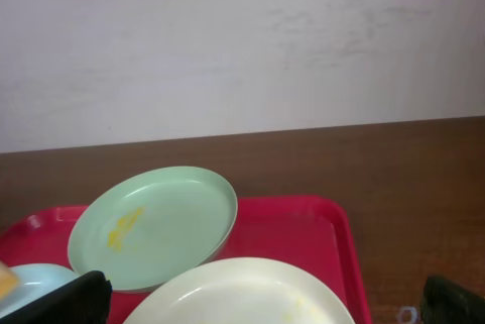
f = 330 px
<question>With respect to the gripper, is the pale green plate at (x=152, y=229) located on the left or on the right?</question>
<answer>left</answer>
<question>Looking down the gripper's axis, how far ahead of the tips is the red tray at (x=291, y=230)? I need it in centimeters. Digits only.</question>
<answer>23.7</answer>
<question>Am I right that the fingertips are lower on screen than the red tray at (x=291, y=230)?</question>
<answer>Yes.</answer>
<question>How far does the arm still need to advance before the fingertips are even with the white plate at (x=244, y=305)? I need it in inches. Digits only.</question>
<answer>5.4</answer>
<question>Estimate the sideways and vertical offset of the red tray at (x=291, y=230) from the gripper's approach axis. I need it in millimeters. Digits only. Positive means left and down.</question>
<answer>(-31, 146)</answer>
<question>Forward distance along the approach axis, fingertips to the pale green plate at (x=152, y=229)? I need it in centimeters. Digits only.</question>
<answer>25.2</answer>
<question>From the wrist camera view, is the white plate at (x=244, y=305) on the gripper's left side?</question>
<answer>Yes.</answer>
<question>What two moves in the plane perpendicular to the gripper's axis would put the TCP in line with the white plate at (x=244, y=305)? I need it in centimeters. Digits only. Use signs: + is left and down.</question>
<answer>(1.7, 15.3)</answer>
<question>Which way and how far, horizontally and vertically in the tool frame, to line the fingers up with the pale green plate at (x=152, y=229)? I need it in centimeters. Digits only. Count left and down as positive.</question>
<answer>(13.4, 15.6)</answer>
